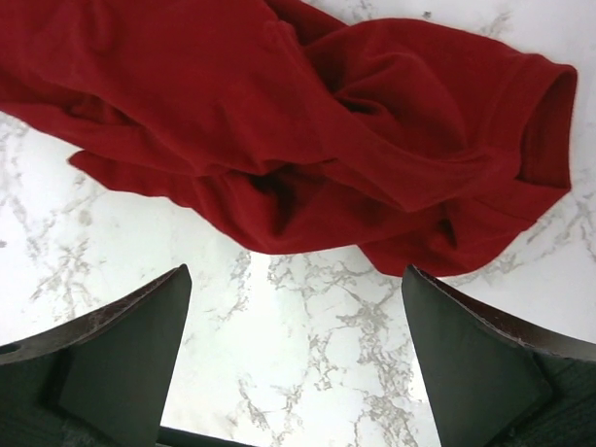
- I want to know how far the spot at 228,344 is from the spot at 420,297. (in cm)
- 19.5 cm
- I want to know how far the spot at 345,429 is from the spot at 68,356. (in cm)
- 24.7 cm
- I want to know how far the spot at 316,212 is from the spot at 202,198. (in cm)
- 7.4 cm
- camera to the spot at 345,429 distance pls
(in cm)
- 27.2 cm
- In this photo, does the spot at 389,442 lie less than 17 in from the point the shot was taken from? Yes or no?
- yes
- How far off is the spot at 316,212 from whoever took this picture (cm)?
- 22.5 cm
